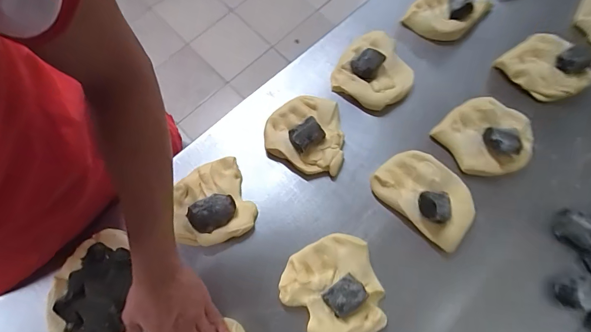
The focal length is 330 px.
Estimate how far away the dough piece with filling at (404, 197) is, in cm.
51.8
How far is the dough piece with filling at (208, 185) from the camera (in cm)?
52.3
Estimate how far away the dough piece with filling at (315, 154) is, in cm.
55.8
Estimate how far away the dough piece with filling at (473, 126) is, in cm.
54.8
